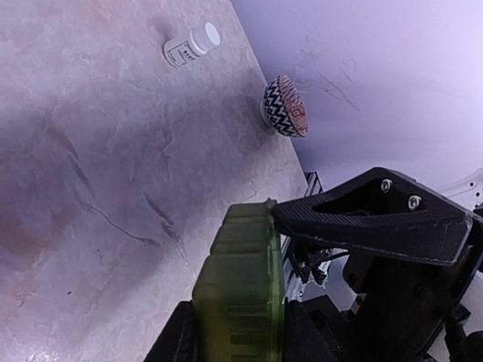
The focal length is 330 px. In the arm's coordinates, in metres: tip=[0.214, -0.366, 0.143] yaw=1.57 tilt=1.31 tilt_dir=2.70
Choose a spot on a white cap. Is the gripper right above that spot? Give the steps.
White cap: at (207, 38)
Spot straight below the gripper: (44, 312)
Gap right in the picture ≈ 0.066 m
Gap up in the picture ≈ 0.277 m
Picture right, in the arm's axes = (cos(yaw), sin(yaw)) = (cos(1.57), sin(1.57)) = (0.001, 1.000)
Picture up, in the arm's axes = (-sin(yaw), cos(yaw)) = (-1.000, 0.001)
Move = gap right × picture right + gap up × picture up = 0.066 × (0.001, 1.000) + 0.277 × (-1.000, 0.001) = (-0.277, 0.066) m
New position = tip + move = (0.214, -0.366) + (-0.277, 0.066) = (-0.063, -0.300) m
Distance to move = √((-0.277)² + 0.066²) = 0.285 m
Lined up (within 0.02 m)? 0.285 ≥ 0.02, so no
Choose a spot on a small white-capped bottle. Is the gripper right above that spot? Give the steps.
Small white-capped bottle: at (183, 50)
Spot straight below the gripper: (44, 312)
Gap right in the picture ≈ 0.063 m
Gap up in the picture ≈ 0.276 m
Picture right, in the arm's axes = (cos(yaw), sin(yaw)) = (cos(1.57), sin(1.57)) = (0.001, 1.000)
Picture up, in the arm's axes = (-sin(yaw), cos(yaw)) = (-1.000, 0.001)
Move = gap right × picture right + gap up × picture up = 0.063 × (0.001, 1.000) + 0.276 × (-1.000, 0.001) = (-0.276, 0.063) m
New position = tip + move = (0.214, -0.366) + (-0.276, 0.063) = (-0.062, -0.303) m
Distance to move = √((-0.276)² + 0.063²) = 0.283 m
Lined up (within 0.02 m)? 0.283 ≥ 0.02, so no
